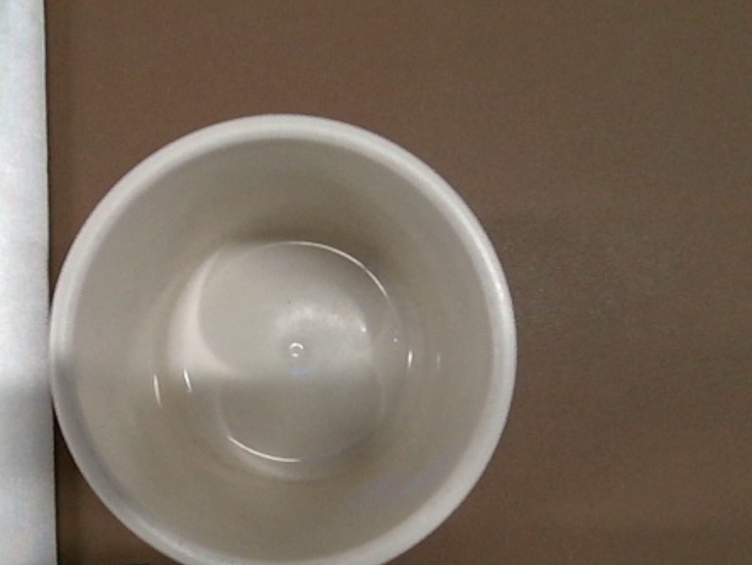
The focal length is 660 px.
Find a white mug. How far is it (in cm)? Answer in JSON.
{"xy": [284, 327], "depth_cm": 21.8}
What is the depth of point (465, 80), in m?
0.217
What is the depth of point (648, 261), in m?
0.214
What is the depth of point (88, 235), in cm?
13.6
